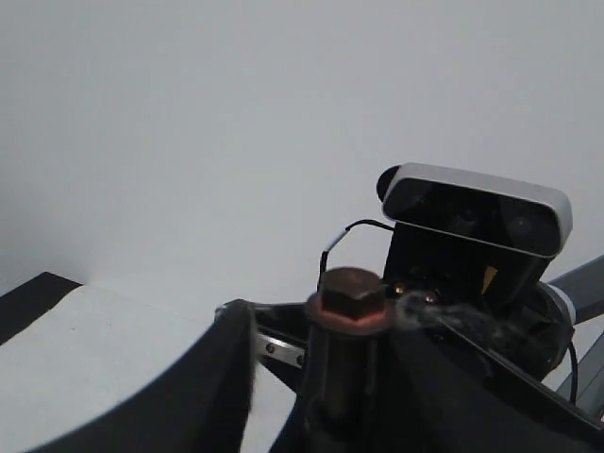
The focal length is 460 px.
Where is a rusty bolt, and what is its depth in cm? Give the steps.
Pixel: (351, 292)
Edges: (319, 293), (384, 293)
Apparent size = 384 − 319 = 65 px
Real size ≈ 1.4 cm
Depth = focal length × real size / apparent size = 460 × 1.4 / 65 = 9.9 cm
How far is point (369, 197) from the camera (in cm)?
60.8
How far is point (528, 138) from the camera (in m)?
0.536
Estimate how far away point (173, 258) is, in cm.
70.5
